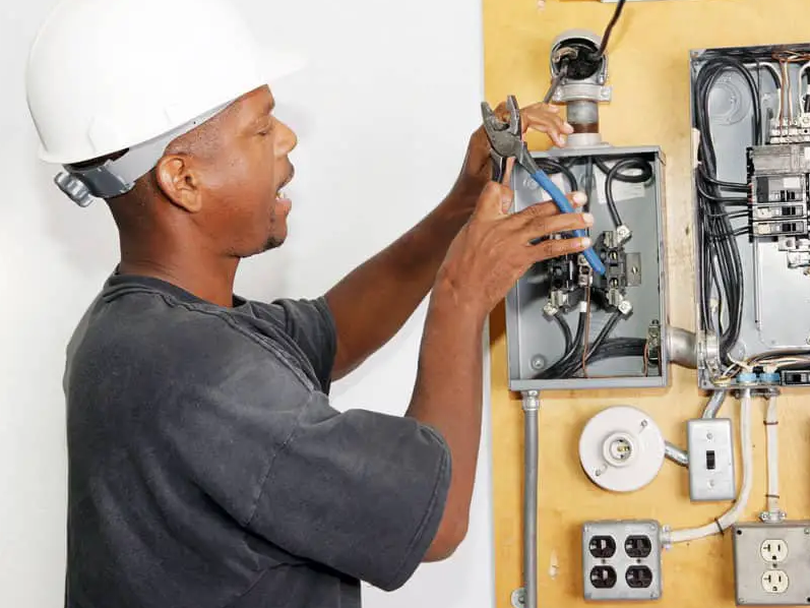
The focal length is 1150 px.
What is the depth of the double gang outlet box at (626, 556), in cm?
164.2
